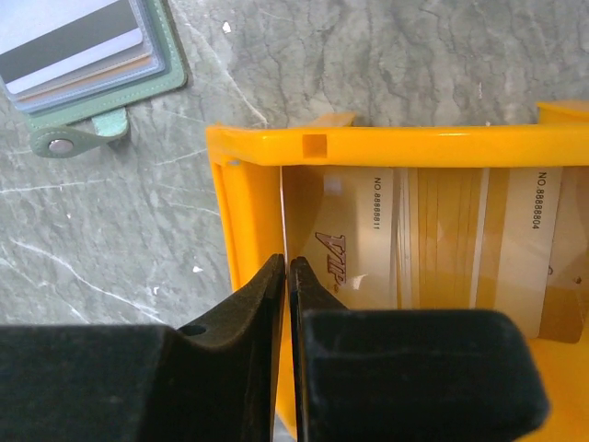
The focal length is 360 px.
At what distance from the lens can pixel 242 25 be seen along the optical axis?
0.166m

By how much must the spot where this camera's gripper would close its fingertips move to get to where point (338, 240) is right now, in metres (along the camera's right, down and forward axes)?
(0.022, -0.005, 0.034)

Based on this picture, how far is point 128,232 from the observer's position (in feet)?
0.724

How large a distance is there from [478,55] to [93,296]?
26.6cm

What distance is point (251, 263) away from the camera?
159 millimetres

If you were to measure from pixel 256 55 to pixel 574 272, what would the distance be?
0.177 meters

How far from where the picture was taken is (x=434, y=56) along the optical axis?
0.510ft

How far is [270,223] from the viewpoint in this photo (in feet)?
0.541

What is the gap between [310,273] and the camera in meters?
0.121

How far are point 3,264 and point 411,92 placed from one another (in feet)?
0.950

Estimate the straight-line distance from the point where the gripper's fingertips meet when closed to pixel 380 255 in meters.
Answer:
0.054

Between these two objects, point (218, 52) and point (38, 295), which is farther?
point (38, 295)

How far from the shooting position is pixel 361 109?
16.9 centimetres

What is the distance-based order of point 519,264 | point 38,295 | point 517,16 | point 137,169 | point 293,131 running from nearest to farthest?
point 293,131, point 517,16, point 519,264, point 137,169, point 38,295

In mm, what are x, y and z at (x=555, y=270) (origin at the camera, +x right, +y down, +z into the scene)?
(116, 24, 164)

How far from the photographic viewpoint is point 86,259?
23.5 cm

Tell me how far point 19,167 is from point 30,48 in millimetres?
78

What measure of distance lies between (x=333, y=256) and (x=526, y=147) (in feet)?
0.363

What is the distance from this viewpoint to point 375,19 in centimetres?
15.5

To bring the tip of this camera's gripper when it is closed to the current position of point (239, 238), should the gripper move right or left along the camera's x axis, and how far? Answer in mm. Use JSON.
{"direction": "left", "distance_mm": 24}

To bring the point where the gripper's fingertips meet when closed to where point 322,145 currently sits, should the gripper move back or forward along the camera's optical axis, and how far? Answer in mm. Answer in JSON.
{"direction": "back", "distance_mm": 48}

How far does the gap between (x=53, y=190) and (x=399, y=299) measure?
0.704ft

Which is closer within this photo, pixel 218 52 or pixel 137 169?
pixel 218 52

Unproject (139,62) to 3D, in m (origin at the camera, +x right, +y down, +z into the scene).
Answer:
(-0.077, -0.074, 0.171)

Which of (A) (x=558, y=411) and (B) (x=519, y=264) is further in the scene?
(B) (x=519, y=264)

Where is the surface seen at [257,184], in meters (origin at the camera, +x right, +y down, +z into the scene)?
(-0.019, -0.014, 0.153)

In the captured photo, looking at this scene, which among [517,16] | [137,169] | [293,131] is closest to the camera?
[293,131]
